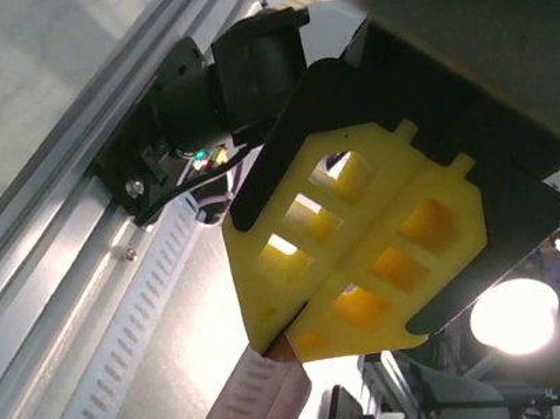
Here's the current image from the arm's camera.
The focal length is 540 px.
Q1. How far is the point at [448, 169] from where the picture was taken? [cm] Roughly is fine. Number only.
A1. 10

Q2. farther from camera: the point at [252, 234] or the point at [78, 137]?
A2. point at [78, 137]

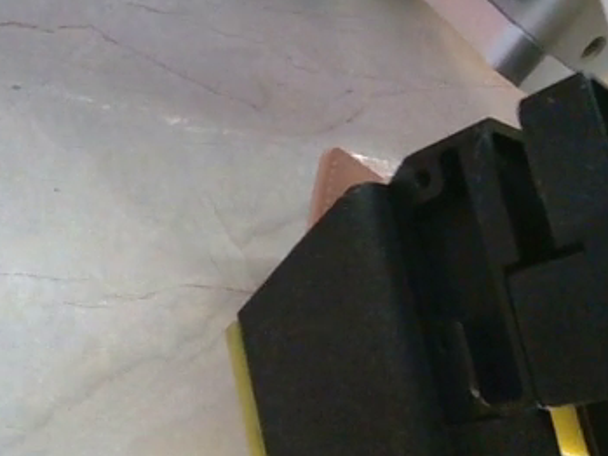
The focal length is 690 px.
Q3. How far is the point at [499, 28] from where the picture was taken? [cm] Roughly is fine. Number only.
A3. 14

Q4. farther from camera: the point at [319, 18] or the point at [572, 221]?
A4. point at [319, 18]

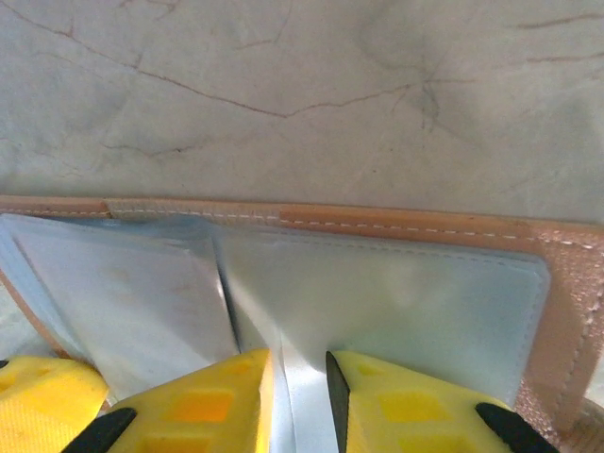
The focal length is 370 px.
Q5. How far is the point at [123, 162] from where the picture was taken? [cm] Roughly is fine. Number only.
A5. 8

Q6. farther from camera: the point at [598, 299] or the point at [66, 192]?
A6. point at [66, 192]

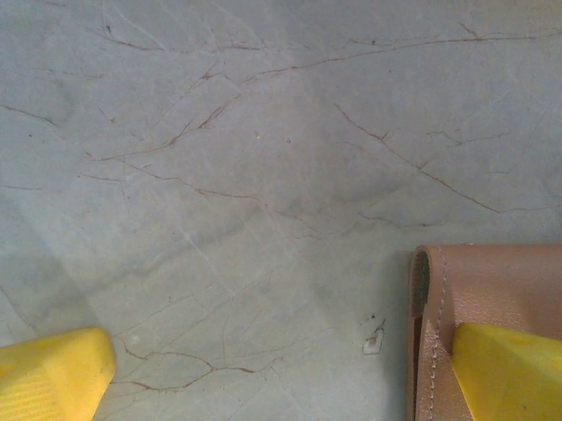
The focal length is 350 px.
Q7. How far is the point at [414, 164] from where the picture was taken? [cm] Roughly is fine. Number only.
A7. 10

